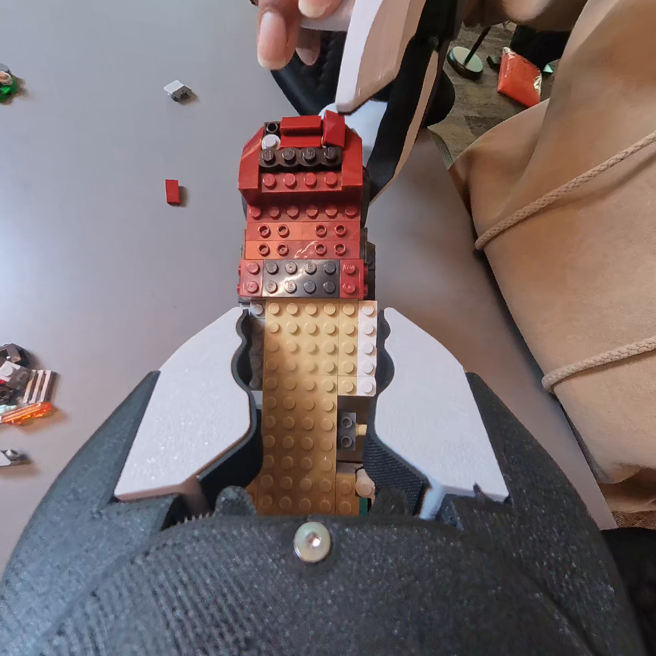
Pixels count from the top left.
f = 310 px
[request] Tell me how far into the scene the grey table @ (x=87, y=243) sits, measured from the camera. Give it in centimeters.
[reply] about 17 centimetres
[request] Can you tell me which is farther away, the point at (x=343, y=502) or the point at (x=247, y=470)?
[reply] the point at (x=343, y=502)
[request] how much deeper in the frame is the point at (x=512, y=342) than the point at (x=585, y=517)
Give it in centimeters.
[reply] about 19 centimetres
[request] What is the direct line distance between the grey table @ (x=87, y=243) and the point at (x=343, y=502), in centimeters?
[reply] about 20 centimetres
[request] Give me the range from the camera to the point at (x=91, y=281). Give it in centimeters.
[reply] about 17 centimetres
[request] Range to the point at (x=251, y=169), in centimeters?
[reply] about 12 centimetres
